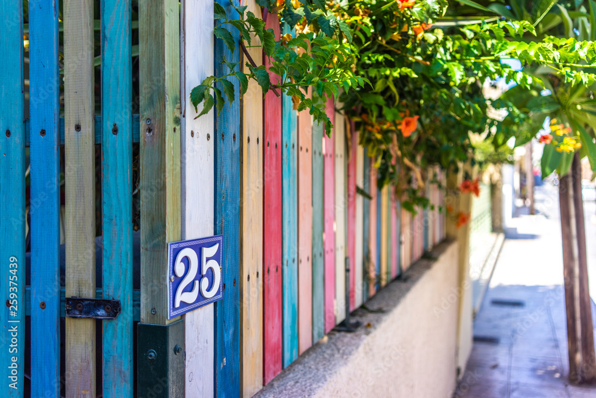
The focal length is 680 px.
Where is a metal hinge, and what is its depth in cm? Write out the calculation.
Position in the image: (92, 308)
Edge pixels: (65, 307), (120, 309)
Size in the image = √((120 - 65)² + (309 - 307)²) = 55 px
Actual size ≈ 8.1 cm
Depth = focal length · actual size / size in the image = 680 · 8.1 / 55 = 100.1 cm
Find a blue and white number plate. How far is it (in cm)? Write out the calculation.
Position in the image: (193, 274)
Edge pixels: (179, 315), (206, 237)
Size in the image = √((206 - 179)² + (315 - 237)²) = 83 px
Actual size ≈ 12.4 cm
Depth = focal length · actual size / size in the image = 680 · 12.4 / 83 = 101.6 cm
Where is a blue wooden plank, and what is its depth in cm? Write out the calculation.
Position in the image: (288, 227)
Edge pixels: (286, 24), (291, 363)
Size in the image = √((291 - 286)² + (363 - 24)²) = 339 px
Actual size ≈ 66.7 cm
Depth = focal length · actual size / size in the image = 680 · 66.7 / 339 = 133.8 cm
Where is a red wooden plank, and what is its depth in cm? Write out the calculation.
Position in the image: (272, 226)
Edge pixels: (269, 381), (272, 14)
Size in the image = √((272 - 269)² + (381 - 14)²) = 367 px
Actual size ≈ 68.4 cm
Depth = focal length · actual size / size in the image = 680 · 68.4 / 367 = 126.7 cm
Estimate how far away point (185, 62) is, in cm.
99.3
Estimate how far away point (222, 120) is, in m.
1.093
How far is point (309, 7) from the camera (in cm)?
114.8
